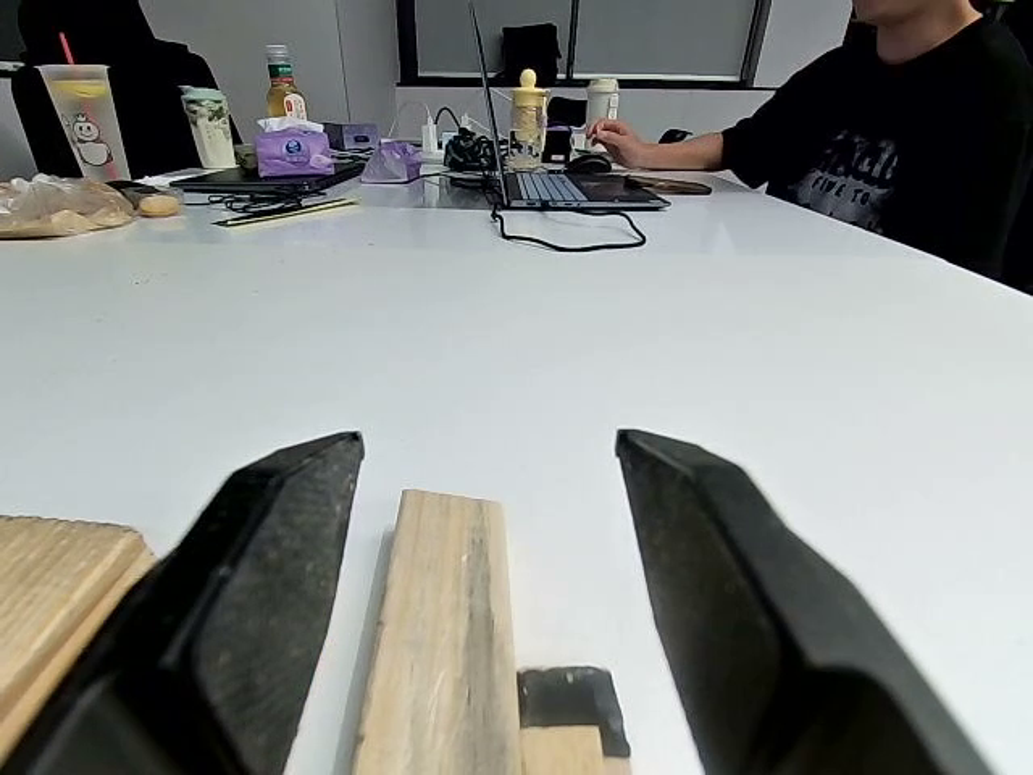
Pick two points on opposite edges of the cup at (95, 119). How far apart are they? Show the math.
Physical size ~ 6.8 cm
Endpoints: (63, 126), (115, 115)
Apparent size = sqrt((115 - 63)**2 + (126 - 115)**2) = 53 px
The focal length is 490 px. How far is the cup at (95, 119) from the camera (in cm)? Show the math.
Distance from the camera = focal length * physical size / apparent size = 490 * 6.8 / 53 = 62.9 cm
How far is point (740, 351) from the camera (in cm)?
28.8
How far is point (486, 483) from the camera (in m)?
0.184
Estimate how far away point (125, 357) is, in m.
0.262
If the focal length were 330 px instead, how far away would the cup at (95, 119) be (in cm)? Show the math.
Distance from the camera = focal length * physical size / apparent size = 330 * 6.8 / 53 = 42.3 cm
